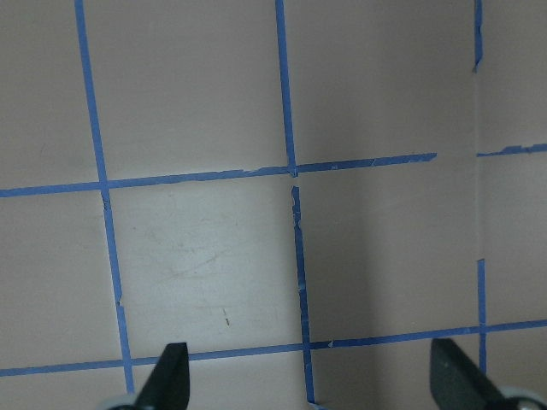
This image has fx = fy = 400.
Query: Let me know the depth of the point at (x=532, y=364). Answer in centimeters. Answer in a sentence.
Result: In camera coordinates, the point at (x=532, y=364) has a depth of 56.7 cm.
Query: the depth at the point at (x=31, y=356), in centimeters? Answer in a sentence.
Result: The camera is separated from the point at (x=31, y=356) by 53.6 cm.
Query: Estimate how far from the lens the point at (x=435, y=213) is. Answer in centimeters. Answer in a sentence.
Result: The point at (x=435, y=213) is at a depth of 52.2 cm.
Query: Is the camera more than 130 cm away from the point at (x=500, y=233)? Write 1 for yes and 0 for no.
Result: 0
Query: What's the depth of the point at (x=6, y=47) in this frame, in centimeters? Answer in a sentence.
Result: The point at (x=6, y=47) appears at a camera distance of 46.6 cm.
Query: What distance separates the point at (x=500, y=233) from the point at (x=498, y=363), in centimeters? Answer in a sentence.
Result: From the point at (x=500, y=233) to the point at (x=498, y=363) it is 19.1 cm.
